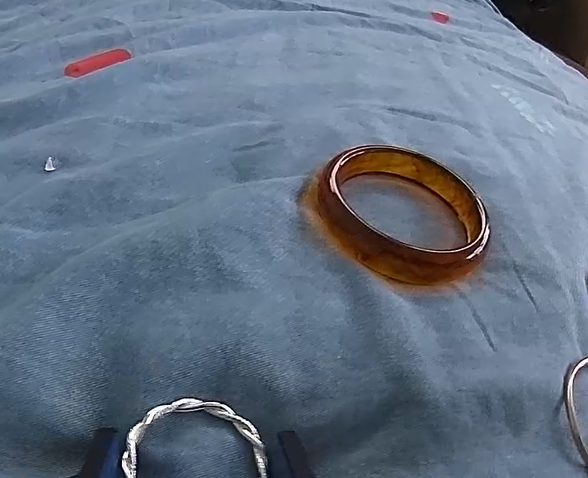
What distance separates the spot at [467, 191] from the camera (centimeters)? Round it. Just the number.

20

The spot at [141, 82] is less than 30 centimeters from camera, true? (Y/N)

Y.

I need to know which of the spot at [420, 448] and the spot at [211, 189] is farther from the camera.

spot at [211, 189]

